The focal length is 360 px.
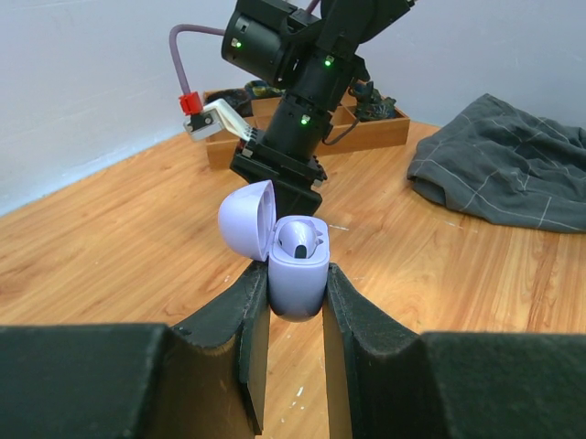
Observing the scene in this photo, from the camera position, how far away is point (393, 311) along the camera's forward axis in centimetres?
35.6

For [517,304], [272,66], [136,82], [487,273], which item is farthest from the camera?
[136,82]

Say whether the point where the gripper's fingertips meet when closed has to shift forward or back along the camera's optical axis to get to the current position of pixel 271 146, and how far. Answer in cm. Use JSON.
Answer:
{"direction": "forward", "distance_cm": 20.7}

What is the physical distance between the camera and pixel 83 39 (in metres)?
0.542

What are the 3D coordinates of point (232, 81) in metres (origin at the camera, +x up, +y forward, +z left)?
(0.325, 0.821, 0.153)

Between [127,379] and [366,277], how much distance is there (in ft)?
1.224

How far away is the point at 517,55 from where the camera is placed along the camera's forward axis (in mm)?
629

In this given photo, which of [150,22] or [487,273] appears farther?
[150,22]

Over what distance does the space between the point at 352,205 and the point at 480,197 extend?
0.165 metres

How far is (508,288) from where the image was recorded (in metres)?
0.373

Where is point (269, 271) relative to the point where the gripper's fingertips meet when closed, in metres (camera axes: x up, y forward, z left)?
(0.003, -0.032, 0.009)

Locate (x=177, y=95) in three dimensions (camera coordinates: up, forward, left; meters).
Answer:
(0.255, 0.713, 0.243)

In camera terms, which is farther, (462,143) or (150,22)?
(150,22)

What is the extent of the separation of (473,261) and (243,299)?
1.239 feet

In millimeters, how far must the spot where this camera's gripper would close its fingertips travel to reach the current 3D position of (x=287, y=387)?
191

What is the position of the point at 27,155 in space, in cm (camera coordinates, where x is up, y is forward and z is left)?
(10.1, 53.3, 41.0)

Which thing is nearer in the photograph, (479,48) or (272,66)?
(272,66)

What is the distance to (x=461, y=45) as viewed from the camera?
2.207ft

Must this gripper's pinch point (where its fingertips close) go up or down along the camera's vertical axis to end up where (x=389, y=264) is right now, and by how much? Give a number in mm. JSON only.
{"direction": "down", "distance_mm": 29}

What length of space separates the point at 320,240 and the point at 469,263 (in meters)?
0.334

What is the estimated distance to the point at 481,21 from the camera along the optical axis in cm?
63.5

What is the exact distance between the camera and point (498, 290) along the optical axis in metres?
0.372

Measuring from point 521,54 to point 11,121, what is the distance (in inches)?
32.54

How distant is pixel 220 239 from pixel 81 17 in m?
0.407

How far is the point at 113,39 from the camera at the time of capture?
576 millimetres

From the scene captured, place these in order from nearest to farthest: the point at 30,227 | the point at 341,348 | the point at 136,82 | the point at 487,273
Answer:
the point at 341,348, the point at 487,273, the point at 30,227, the point at 136,82

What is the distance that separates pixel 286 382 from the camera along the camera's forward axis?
0.301m
